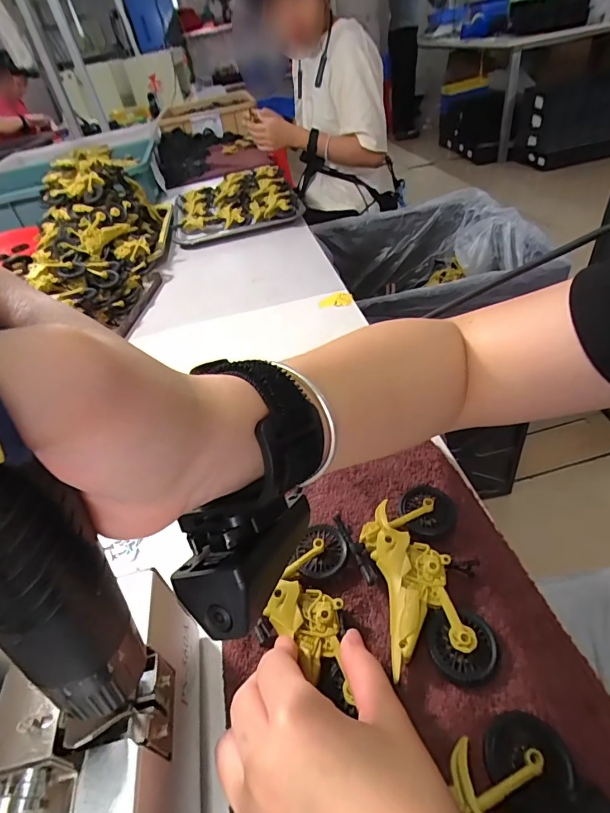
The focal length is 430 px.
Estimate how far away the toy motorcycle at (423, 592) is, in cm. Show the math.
Edge pixels: (427, 496), (472, 684)
Real span ≈ 11.9 cm
Apparent span = sqrt((472 - 427)^2 + (684 - 496)^2) = 193 px
Depth = focal length * real span / apparent span = 430 * 11.9 / 193 = 26.5 cm
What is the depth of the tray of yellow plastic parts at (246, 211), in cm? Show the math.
Edge pixels: (173, 229), (299, 198)
Real span ≈ 27.2 cm
Apparent span = sqrt((299 - 173)^2 + (229 - 198)^2) = 130 px
Depth = focal length * real span / apparent span = 430 * 27.2 / 130 = 90.0 cm
